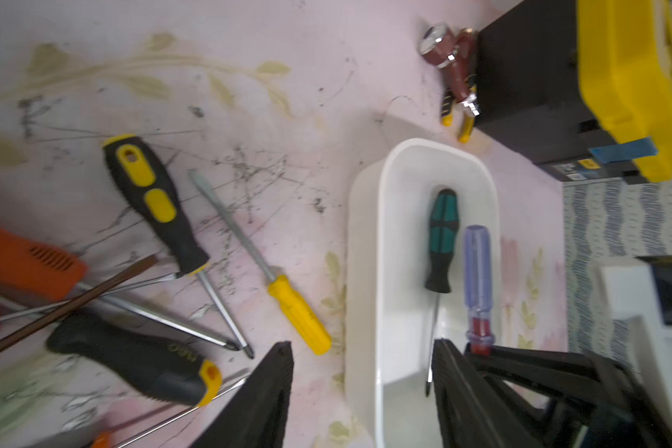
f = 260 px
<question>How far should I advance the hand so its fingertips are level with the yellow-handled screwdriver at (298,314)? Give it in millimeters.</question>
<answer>approximately 84 mm</answer>
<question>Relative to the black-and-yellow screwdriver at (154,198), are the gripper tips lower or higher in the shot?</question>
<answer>lower</answer>
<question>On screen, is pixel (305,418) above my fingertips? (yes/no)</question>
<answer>no</answer>
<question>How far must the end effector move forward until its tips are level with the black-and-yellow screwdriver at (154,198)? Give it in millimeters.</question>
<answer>approximately 75 mm</answer>
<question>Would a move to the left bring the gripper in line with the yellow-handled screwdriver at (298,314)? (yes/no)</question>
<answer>yes</answer>
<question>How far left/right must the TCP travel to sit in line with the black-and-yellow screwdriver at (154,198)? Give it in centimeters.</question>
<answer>12.0 cm left</answer>
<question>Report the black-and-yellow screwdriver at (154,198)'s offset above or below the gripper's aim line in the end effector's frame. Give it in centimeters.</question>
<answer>2.4 cm up</answer>
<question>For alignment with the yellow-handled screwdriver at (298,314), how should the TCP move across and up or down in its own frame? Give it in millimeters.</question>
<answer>49 mm left, 73 mm down</answer>
